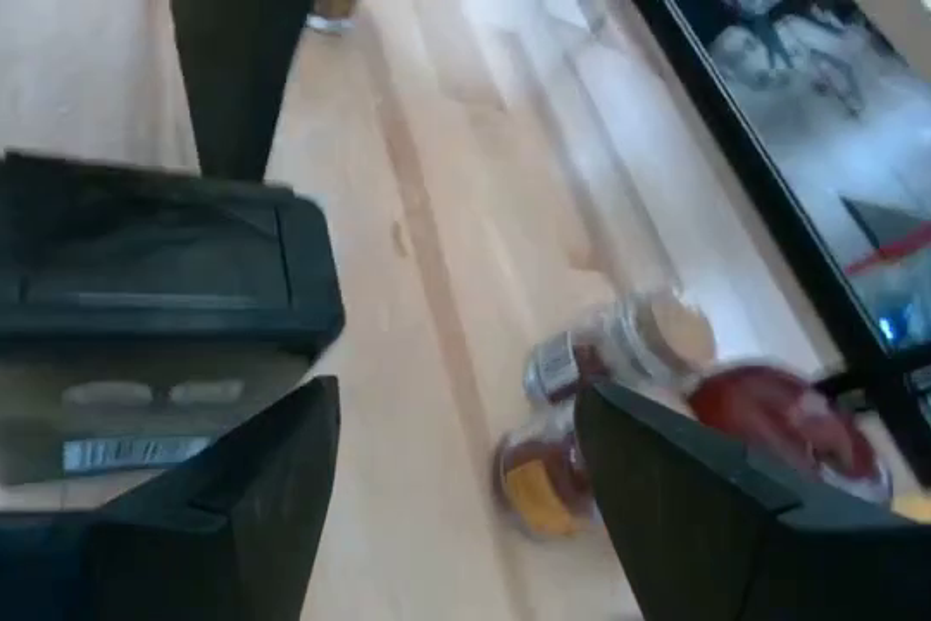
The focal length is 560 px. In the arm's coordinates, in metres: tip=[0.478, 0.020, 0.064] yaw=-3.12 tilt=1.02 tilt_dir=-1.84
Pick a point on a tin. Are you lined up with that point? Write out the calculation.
Tin: at (118, 328)
Going straight down, the gripper lands at: (340, 498)
Error right in the image ≈ -0.061 m
Error up in the image ≈ -0.006 m, ignoring height (the point only appears above the landing spot because of the viewpoint)
Image right, in the arm's axes = (cos(yaw), sin(yaw)) = (cos(-3.12), sin(-3.12)) = (-1.000, -0.022)
Image up, in the arm's axes = (-sin(yaw), cos(yaw)) = (0.022, -1.000)
Move = error right × image right + error up × image up = -0.061 × (-1.000, -0.022) + (-0.006) × (0.022, -1.000) = (0.061, 0.007) m
Goal = tip + move = (0.478, 0.020) + (0.061, 0.007) = (0.539, 0.027) m
Length of the move = √(0.061² + 0.007²) = 0.061 m
Lined up (within 0.02 m)? 0.061 ≥ 0.02, so no
